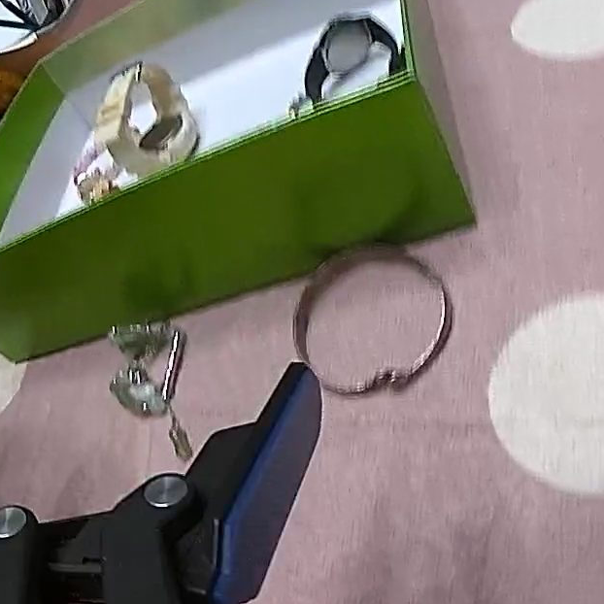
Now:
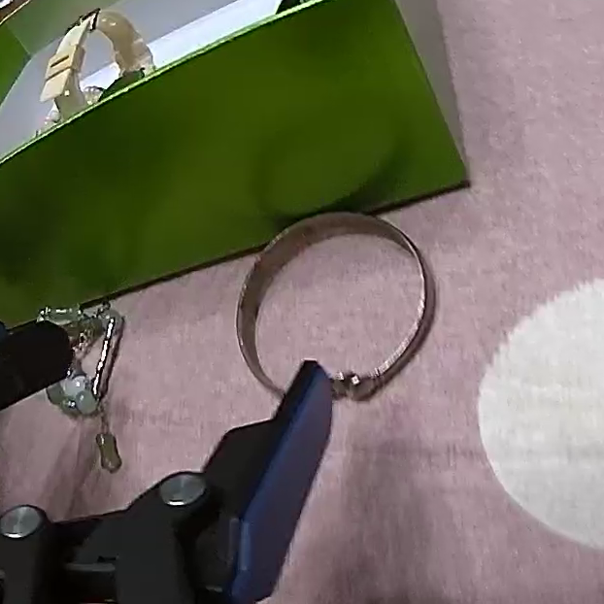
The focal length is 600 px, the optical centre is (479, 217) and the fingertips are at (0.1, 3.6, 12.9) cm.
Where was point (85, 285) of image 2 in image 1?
[145, 308]
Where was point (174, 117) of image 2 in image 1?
[226, 176]
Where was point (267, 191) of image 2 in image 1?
[306, 231]
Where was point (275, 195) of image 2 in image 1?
[313, 233]
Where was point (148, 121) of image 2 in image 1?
[204, 179]
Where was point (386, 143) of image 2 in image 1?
[407, 190]
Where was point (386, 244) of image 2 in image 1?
[411, 270]
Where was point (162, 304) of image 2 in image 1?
[222, 321]
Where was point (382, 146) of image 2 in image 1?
[403, 192]
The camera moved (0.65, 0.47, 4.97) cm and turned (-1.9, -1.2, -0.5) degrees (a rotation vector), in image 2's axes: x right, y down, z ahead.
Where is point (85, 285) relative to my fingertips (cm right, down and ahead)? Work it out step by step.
Same point in image 1: (145, 308)
Lens distortion: too large to triangulate
Depth by eye ≈ 18.7 cm
Right of the camera ≈ -14.6 cm
Down from the camera ≈ 2.5 cm
From the fingertips = (right, down, depth) - fingertips = (-14.6, 2.5, 18.7) - (0.1, 3.6, 12.9) = (-14.7, -1.1, 5.8) cm
Would the fingertips close on that exact spot? no
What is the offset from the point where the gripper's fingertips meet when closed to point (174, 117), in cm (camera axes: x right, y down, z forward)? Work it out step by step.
Same point in image 1: (226, 176)
Lens distortion: too large to triangulate
Depth by eye ≈ 14.2 cm
Right of the camera ≈ -8.0 cm
Down from the camera ≈ -2.6 cm
From the fingertips = (right, down, depth) - fingertips = (-8.0, -2.6, 14.2) - (0.1, 3.6, 12.9) = (-8.1, -6.2, 1.3) cm
Would the fingertips close on that exact spot? no
